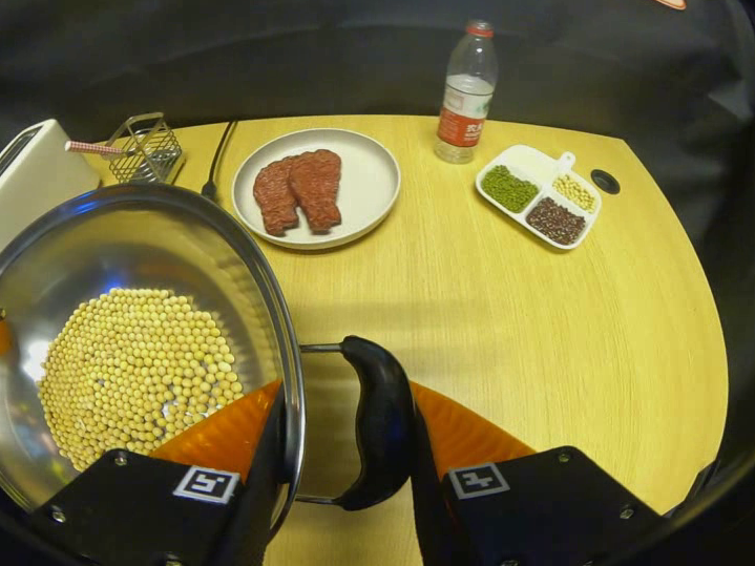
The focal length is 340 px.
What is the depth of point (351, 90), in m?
0.486
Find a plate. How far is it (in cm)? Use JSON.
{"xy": [365, 177], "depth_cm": 42.4}
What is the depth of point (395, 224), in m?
0.386
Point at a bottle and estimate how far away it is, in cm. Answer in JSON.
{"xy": [465, 93], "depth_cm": 34.4}
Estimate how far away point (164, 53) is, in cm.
39.4
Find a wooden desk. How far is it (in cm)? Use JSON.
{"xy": [523, 325], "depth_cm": 29.4}
